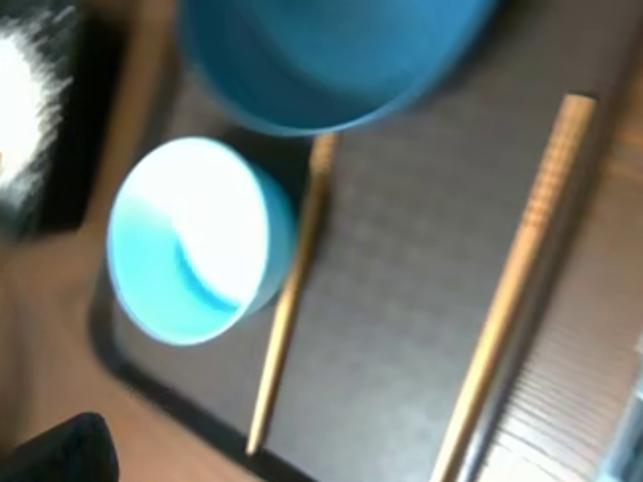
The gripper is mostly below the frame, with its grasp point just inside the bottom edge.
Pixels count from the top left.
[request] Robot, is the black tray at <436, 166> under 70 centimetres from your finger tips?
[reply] Yes.
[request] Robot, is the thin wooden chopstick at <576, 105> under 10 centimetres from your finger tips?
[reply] No.
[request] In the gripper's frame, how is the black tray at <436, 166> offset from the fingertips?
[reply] 0.8 centimetres right, 4.6 centimetres down, 27.5 centimetres forward.
